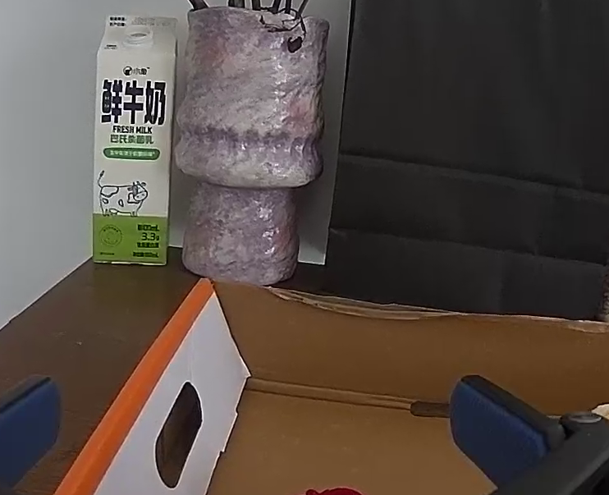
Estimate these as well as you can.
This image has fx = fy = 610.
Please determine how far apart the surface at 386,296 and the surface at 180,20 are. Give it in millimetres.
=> 346 mm
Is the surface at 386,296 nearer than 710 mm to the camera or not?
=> yes
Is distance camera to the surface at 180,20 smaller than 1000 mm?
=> yes
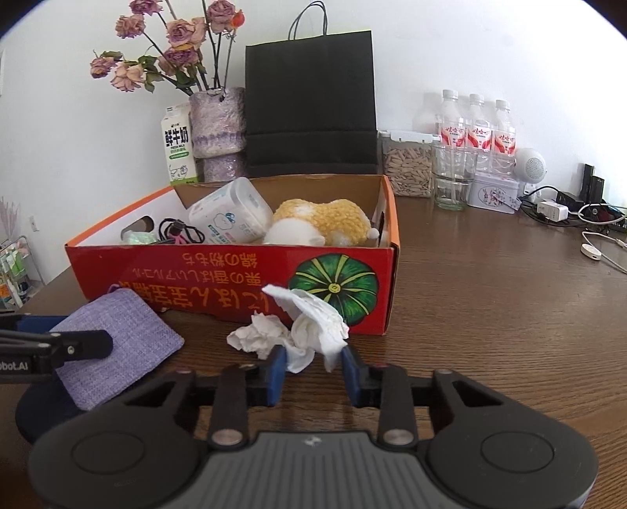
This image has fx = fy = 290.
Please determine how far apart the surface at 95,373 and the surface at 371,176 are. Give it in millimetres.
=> 361 mm
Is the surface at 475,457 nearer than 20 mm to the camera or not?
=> no
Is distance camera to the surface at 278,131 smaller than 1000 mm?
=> yes
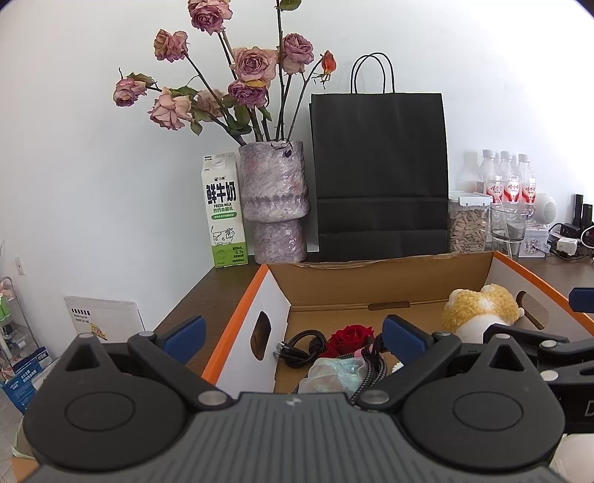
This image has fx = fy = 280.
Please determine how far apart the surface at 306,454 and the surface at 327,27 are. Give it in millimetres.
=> 704 mm
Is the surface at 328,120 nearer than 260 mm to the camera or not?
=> no
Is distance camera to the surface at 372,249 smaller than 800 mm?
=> yes
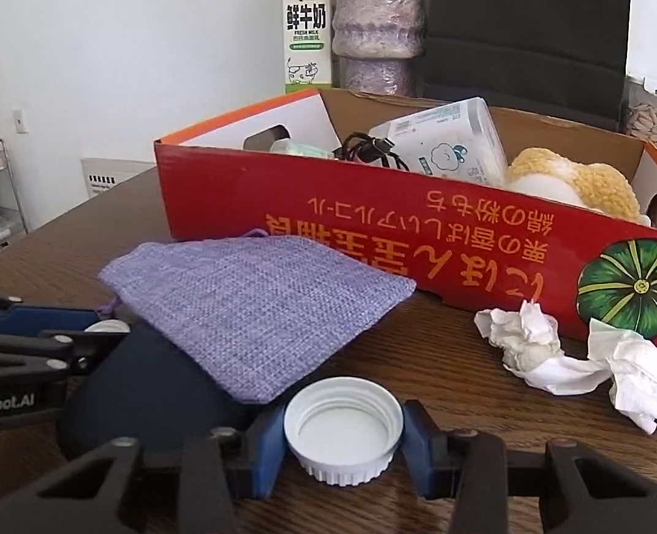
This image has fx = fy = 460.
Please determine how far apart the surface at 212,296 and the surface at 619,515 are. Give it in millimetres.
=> 167 mm
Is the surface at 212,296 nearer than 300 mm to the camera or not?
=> yes
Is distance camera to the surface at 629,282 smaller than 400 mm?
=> yes
